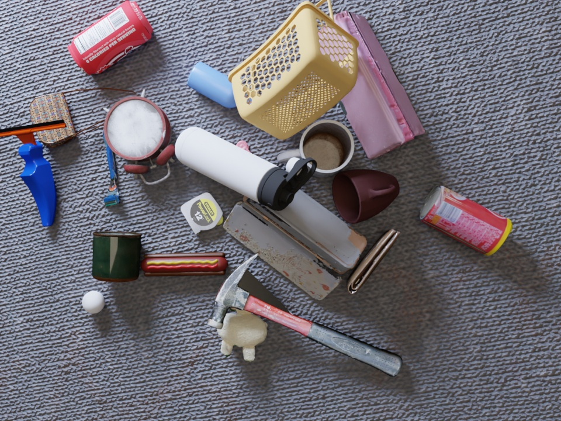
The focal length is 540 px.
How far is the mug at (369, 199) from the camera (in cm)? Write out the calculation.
Edge pixels: (331, 189), (399, 189)
Actual span parallel to the image plane ~ 11.0 cm
Span in pixels = 399 - 331 = 68 px
Distance from the camera = focal length * actual span / span in pixels = 540 * 11.0 / 68 = 87.4 cm
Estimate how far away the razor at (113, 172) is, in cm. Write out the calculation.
Edge pixels: (107, 144), (107, 206)
Actual span parallel to the image plane ~ 11.3 cm
Span in pixels = 206 - 144 = 62 px
Distance from the camera = focal length * actual span / span in pixels = 540 * 11.3 / 62 = 98.4 cm
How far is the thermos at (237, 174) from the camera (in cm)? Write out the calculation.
Edge pixels: (175, 144), (307, 181)
Actual span parallel to the image plane ~ 22.3 cm
Span in pixels = sqrt((307 - 175)**2 + (181 - 144)**2) = 137 px
Distance from the camera = focal length * actual span / span in pixels = 540 * 22.3 / 137 = 87.9 cm
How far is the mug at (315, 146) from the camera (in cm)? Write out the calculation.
Edge pixels: (277, 155), (353, 155)
Actual span parallel to the image plane ~ 12.4 cm
Span in pixels = 353 - 277 = 76 px
Distance from the camera = focal length * actual span / span in pixels = 540 * 12.4 / 76 = 88.1 cm
